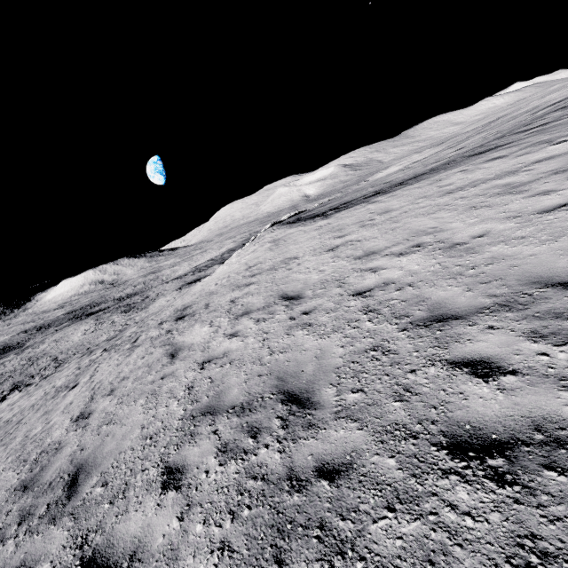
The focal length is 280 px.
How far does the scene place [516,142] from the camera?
11.6 m

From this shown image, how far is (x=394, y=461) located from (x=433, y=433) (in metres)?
0.47

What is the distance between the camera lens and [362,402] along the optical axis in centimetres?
354

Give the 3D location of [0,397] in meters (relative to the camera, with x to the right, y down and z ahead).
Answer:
(-31.51, 12.58, 31.56)

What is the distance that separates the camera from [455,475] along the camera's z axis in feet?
7.73

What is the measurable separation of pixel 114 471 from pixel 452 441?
4.95m

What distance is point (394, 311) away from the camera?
510 centimetres

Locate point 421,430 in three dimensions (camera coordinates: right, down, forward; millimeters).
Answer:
(1380, 1478, 2857)

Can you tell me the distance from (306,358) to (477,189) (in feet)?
25.7

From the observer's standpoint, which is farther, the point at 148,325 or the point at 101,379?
the point at 148,325

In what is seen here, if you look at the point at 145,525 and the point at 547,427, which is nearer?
the point at 547,427

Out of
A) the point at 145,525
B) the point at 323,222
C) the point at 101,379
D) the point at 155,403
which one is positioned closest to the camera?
the point at 145,525

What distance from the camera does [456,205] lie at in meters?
8.36

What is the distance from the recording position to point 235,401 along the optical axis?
189 inches

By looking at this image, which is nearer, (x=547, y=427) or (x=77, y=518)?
(x=547, y=427)

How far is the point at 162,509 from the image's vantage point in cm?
338

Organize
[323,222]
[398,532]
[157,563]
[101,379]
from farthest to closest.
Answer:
[323,222] → [101,379] → [157,563] → [398,532]

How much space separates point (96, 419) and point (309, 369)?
5858mm

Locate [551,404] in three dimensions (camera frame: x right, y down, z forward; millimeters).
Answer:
(2378, 1069, 2523)

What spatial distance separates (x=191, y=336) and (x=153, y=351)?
2.04m

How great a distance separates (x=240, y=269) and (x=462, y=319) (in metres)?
12.6

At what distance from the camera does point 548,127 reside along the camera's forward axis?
1159 cm

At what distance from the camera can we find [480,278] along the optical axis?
480 cm
